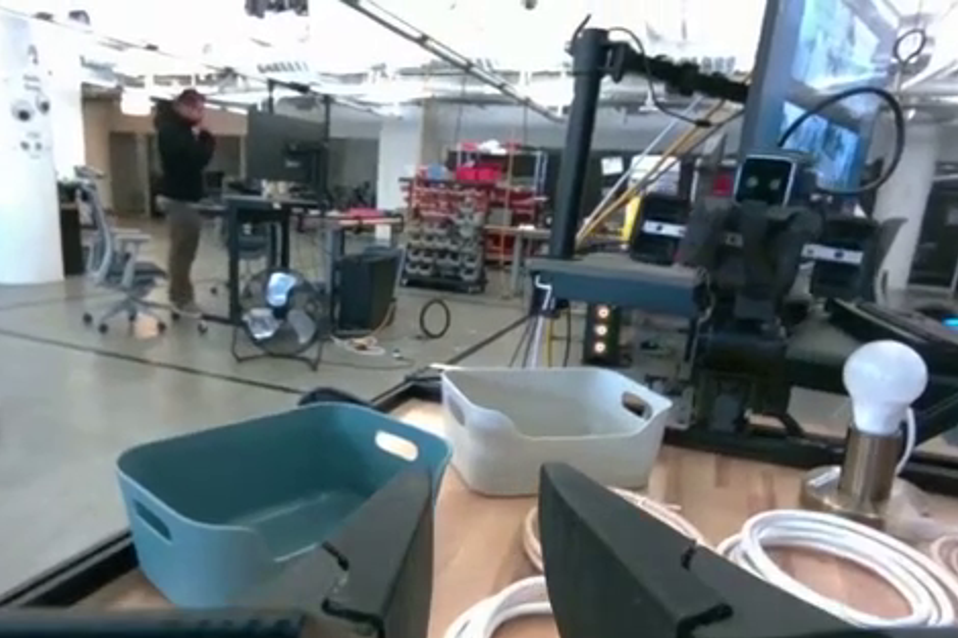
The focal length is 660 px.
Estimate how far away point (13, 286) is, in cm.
424.8
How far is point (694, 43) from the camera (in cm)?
393.6
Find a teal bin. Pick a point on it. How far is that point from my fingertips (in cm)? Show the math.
Where the fingertips would meet: pixel (486, 489), depth ~ 11.0 cm
Teal bin: pixel (245, 490), depth ~ 49.1 cm
Forward = object depth - fingertip depth = 49.1 - 11.0 = 38.1 cm
Right of the fingertips ~ -14.4 cm
Down from the fingertips ~ 6.8 cm
Total distance = sqrt(forward**2 + right**2 + down**2) = sqrt(38.1**2 + (-14.4)**2 + 6.8**2) = 41.3 cm
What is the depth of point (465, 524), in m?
0.478
